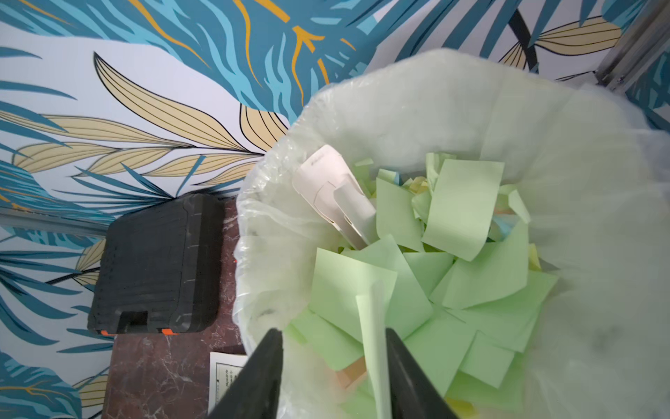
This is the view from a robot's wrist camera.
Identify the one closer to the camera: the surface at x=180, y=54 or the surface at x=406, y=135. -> The surface at x=406, y=135
